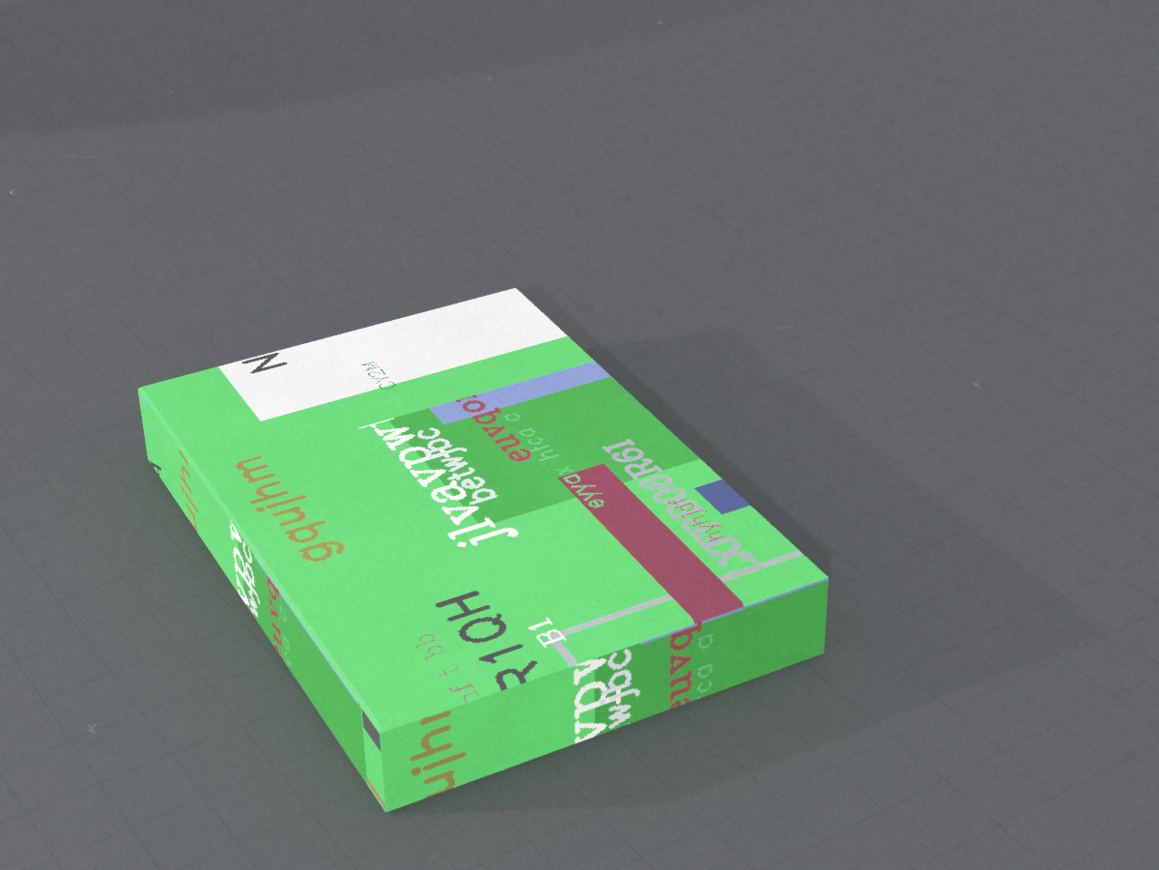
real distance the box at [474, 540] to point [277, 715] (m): 0.053
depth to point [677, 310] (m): 0.555
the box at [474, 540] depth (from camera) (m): 0.433
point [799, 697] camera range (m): 0.422
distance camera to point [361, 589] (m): 0.420
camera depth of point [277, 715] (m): 0.419
